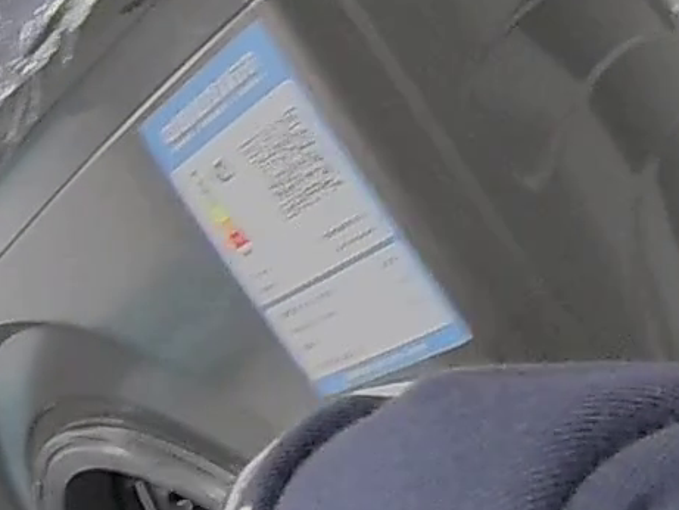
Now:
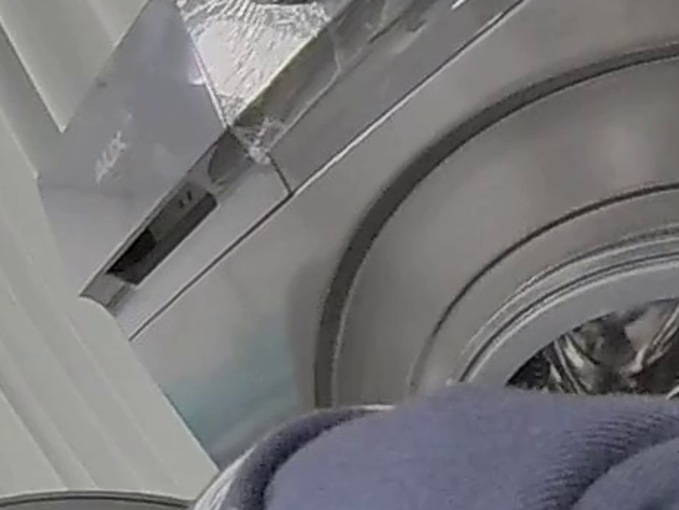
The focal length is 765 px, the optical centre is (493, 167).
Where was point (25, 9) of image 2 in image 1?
out of view
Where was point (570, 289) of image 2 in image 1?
[69, 446]
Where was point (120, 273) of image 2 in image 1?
out of view
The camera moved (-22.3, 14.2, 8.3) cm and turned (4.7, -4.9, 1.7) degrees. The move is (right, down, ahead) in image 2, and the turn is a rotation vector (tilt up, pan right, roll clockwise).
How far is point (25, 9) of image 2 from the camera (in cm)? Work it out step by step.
Same point in image 1: out of view, so can't triangulate
Estimated depth ≈ 117.8 cm
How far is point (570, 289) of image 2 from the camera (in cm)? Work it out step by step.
Same point in image 1: (69, 446)
Lens distortion: too large to triangulate
Estimated depth ≈ 29.1 cm
